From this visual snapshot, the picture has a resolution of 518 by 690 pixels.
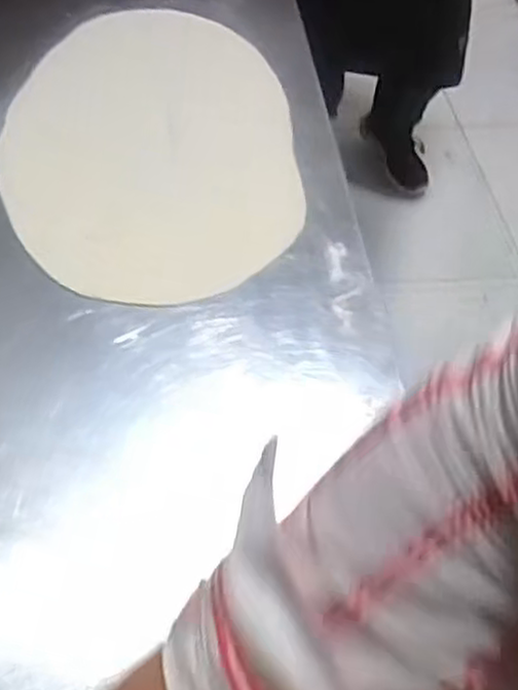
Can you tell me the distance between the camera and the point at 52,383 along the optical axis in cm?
54.1

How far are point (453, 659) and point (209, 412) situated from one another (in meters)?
0.298

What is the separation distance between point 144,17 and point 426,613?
715 mm

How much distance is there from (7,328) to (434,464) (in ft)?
1.280

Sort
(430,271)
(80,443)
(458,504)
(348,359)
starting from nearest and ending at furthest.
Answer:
(458,504) < (80,443) < (348,359) < (430,271)

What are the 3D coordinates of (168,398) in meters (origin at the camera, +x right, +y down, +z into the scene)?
(-0.064, 0.037, 0.541)

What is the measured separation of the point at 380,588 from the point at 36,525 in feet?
0.925

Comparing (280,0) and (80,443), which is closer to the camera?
(80,443)

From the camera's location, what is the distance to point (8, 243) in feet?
1.950

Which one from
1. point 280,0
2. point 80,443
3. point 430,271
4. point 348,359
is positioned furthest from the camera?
point 430,271

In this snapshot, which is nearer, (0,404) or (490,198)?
(0,404)

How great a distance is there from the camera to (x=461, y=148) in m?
1.788

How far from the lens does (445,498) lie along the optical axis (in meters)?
0.255

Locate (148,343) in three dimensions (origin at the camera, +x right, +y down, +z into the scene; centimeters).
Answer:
(-8.0, -0.1, 56.0)

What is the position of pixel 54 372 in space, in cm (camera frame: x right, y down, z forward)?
(-14.6, 1.9, 54.6)

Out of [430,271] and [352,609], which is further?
[430,271]

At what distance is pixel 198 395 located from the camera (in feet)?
1.786

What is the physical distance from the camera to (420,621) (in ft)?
0.857

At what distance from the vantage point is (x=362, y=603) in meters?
0.263

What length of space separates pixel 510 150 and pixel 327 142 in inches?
49.85

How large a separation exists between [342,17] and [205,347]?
3.437ft

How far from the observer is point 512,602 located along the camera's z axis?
254mm

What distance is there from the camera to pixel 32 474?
1.637ft
